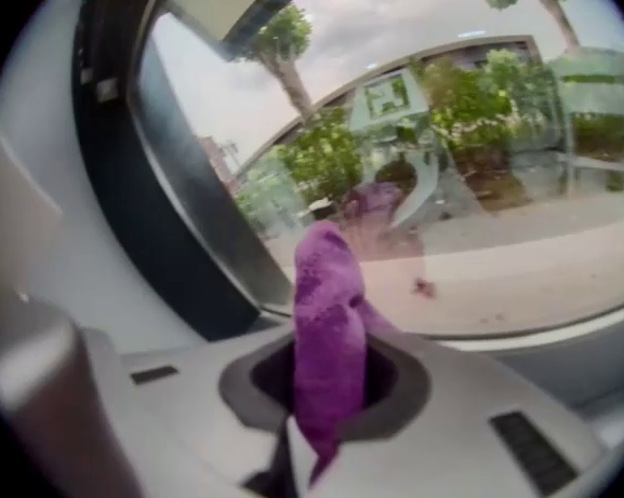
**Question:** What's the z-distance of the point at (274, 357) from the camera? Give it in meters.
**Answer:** The camera is 0.074 m from the point at (274, 357).

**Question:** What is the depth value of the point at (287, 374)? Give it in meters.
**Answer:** It's 0.081 m away.

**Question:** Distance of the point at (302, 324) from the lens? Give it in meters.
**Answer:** Its depth is about 0.081 m.

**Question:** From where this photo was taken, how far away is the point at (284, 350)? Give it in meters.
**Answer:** 0.080 m or so.

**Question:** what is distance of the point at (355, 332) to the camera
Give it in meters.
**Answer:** 0.078 m.

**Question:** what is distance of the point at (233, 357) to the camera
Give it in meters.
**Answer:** Its depth is about 0.065 m.

